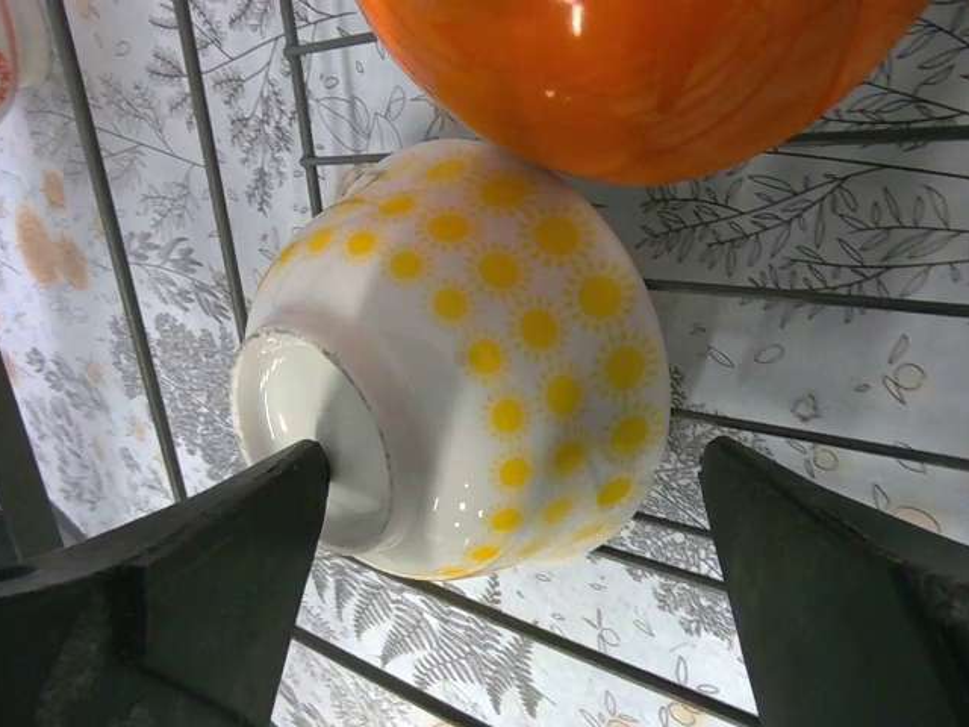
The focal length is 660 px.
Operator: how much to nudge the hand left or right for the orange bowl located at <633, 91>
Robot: Right by 1.9 cm.
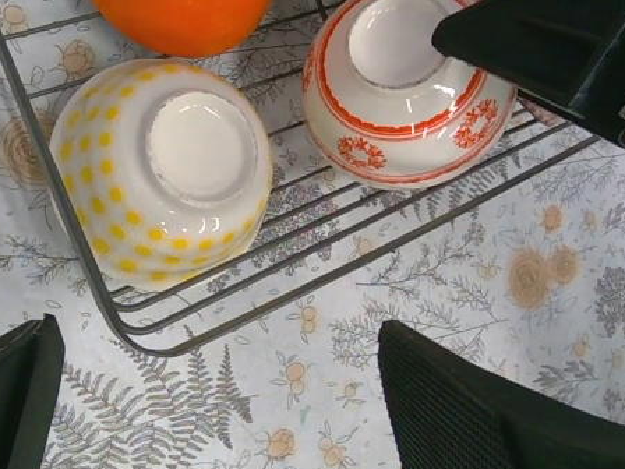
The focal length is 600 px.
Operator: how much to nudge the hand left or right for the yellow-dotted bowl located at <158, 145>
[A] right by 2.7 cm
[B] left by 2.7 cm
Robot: B
